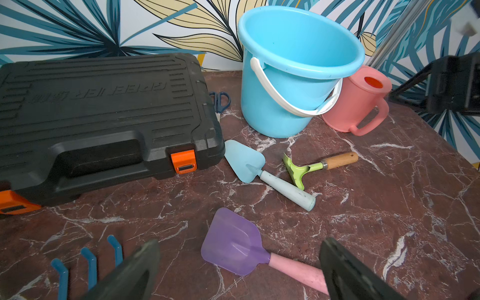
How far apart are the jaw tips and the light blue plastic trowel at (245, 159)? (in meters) 0.255 m in a straight line.
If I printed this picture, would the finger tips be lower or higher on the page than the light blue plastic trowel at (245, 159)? The finger tips are lower in the picture.
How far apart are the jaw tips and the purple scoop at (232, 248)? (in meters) 0.187 m in a straight line.
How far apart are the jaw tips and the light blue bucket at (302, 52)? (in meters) 0.414 m in a straight line.
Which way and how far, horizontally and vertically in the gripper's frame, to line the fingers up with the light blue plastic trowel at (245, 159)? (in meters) It's 0.013 m to the right and 0.088 m down in the gripper's frame.
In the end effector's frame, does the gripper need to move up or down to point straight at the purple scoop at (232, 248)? In the tool frame, pointing straight at the purple scoop at (232, 248) requires the gripper to move down.
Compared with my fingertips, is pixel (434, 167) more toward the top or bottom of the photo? Pixel (434, 167) is nearer the top of the photo than the fingertips.
